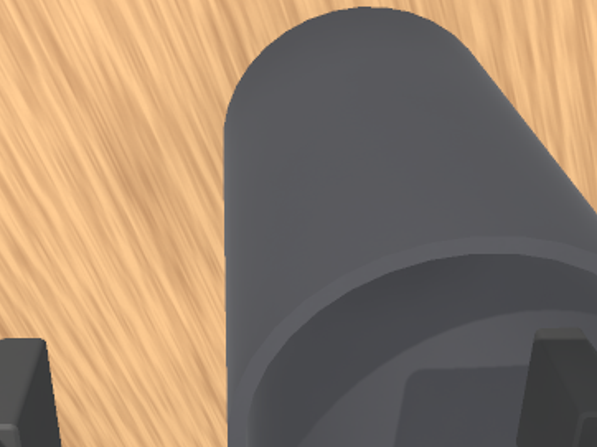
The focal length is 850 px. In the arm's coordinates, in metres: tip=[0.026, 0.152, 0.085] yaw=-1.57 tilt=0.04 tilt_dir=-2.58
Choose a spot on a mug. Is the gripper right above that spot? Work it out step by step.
Mug: at (429, 343)
Where the gripper would land: (258, 102)
Gap right in the picture ≈ 0.041 m
Gap up in the picture ≈ -0.048 m
Picture right, in the arm's axes = (cos(yaw), sin(yaw)) = (cos(-1.57), sin(-1.57)) = (0.001, -1.000)
Picture up, in the arm's axes = (-sin(yaw), cos(yaw)) = (1.000, 0.001)
Move = gap right × picture right + gap up × picture up = 0.041 × (0.001, -1.000) + (-0.048) × (1.000, 0.001) = (-0.048, -0.041) m
New position = tip + move = (0.026, 0.152) + (-0.048, -0.041) = (-0.022, 0.111) m
Distance to move = √((-0.048)² + (-0.041)²) = 0.063 m
Lined up (within 0.02 m)? 0.063 ≥ 0.02, so no
